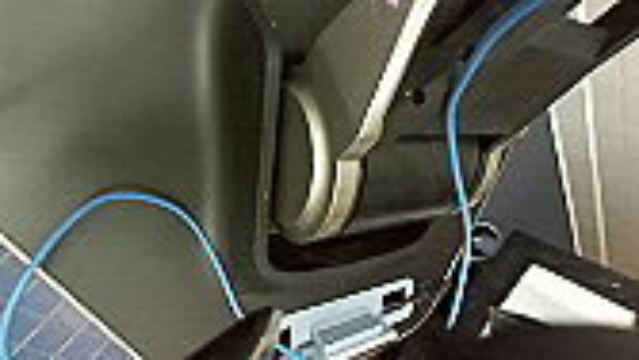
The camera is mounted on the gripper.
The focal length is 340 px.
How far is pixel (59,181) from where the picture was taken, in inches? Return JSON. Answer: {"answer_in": 8.0}
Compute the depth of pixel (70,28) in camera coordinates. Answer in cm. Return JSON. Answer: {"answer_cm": 19.6}
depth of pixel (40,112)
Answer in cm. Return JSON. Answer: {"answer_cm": 19.4}
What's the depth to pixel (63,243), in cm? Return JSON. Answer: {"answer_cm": 20.8}
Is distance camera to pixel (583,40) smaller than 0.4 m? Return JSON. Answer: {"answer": true}
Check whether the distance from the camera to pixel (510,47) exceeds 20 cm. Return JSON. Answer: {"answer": false}
